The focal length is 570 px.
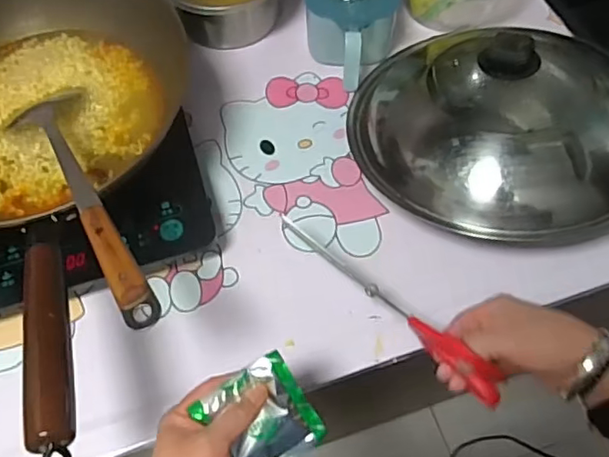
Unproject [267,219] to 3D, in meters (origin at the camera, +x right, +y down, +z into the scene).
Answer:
(-0.040, -0.011, 0.606)

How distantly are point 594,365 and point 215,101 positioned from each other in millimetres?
468

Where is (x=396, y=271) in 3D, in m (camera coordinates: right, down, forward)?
(0.090, 0.040, 0.576)

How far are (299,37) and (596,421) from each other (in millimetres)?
521

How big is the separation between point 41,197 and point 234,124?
22.6 centimetres

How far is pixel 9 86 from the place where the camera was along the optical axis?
59.8cm

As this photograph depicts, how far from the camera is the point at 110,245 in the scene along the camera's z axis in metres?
0.42

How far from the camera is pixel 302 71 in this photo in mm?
692

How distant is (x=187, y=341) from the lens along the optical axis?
0.56 m

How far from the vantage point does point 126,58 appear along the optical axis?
61.7 cm

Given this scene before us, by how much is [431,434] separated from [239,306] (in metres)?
0.83

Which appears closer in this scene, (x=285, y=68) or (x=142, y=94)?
(x=142, y=94)

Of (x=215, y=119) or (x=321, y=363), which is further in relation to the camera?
(x=215, y=119)

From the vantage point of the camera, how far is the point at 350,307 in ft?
1.85

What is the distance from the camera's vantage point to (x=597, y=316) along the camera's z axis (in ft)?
5.56

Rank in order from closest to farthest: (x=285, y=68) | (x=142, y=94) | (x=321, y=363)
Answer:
(x=321, y=363) → (x=142, y=94) → (x=285, y=68)

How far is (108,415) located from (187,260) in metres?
0.16

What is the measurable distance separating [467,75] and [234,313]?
0.35 metres

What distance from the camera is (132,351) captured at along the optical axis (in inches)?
21.65

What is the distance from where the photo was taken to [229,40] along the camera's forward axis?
72.3 cm

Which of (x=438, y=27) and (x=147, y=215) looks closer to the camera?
(x=147, y=215)

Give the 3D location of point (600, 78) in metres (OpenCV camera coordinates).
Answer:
(0.315, -0.161, 0.607)

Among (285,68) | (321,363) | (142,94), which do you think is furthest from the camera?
(285,68)
